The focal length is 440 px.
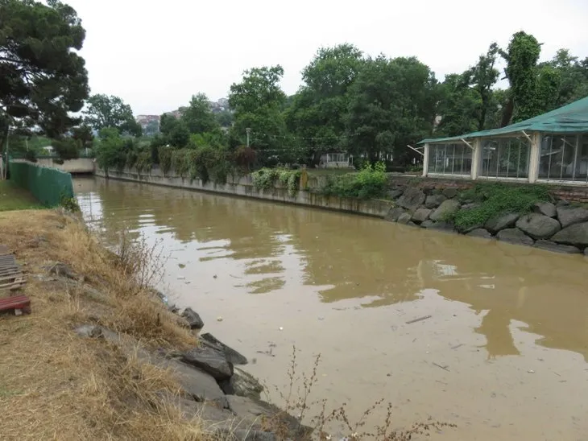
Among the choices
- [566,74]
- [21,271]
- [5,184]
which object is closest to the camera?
[21,271]

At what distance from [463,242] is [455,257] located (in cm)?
265

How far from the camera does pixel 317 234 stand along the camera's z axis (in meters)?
18.5

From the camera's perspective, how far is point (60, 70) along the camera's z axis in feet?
70.9

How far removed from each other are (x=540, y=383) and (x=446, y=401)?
158 cm

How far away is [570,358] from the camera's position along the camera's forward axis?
700 cm

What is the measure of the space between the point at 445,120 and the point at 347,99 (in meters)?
10.2

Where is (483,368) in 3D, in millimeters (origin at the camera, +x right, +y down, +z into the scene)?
(2844, 2228, 6566)

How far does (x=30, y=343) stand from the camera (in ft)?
15.3

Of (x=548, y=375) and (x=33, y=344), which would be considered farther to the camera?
(x=548, y=375)

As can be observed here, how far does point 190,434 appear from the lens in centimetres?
327

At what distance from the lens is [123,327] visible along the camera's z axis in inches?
226

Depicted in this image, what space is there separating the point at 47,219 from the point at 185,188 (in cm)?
2718

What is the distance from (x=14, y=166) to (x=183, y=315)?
29.0 metres

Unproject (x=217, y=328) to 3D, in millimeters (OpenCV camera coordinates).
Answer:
(-1430, 2014, 8141)

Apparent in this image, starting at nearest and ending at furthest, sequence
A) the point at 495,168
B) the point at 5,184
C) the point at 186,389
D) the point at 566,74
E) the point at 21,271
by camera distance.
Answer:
the point at 186,389
the point at 21,271
the point at 495,168
the point at 5,184
the point at 566,74

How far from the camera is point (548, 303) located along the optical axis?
9.82 meters

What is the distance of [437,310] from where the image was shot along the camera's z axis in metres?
9.20

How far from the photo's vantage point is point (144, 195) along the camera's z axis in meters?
36.1

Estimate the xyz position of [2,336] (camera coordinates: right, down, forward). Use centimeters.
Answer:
(-318, 127, 478)

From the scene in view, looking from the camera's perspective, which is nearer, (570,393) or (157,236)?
(570,393)

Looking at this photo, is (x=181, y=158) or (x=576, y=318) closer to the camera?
(x=576, y=318)

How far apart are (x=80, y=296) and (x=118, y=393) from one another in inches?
125
